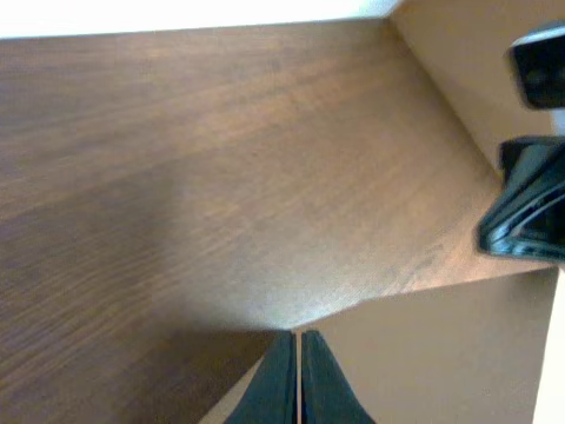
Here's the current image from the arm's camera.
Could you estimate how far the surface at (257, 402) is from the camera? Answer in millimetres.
The surface at (257, 402) sits about 61 mm away.
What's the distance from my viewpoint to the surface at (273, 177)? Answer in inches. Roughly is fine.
It's roughly 17 in from the lens.
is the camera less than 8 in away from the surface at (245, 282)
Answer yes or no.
No
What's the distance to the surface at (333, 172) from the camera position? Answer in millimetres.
About 485 mm.
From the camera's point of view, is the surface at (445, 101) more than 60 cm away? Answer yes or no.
Yes
